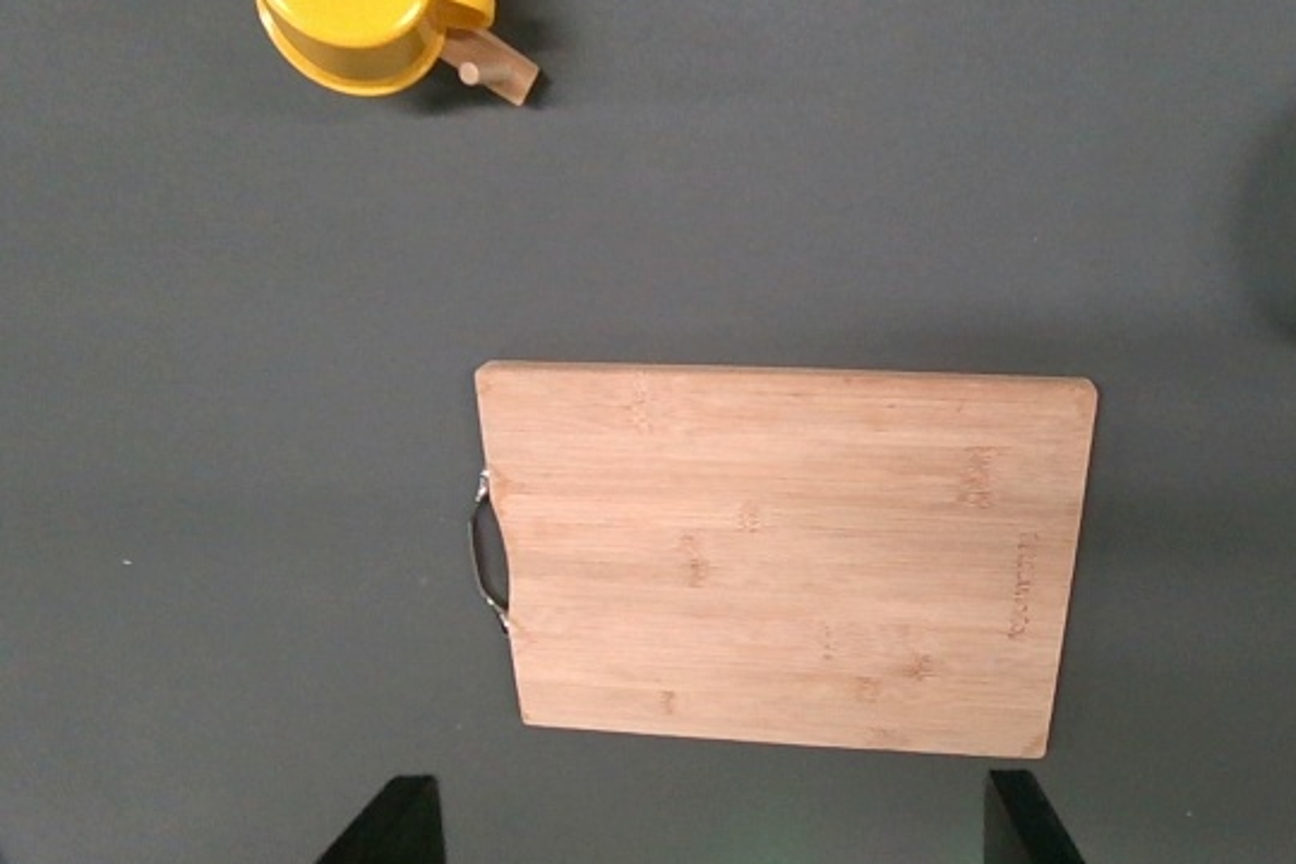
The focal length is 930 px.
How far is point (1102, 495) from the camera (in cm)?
51.0
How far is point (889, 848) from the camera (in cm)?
62.1
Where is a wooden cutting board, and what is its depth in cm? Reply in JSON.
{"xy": [759, 555], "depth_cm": 53.1}
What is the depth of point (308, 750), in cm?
63.9
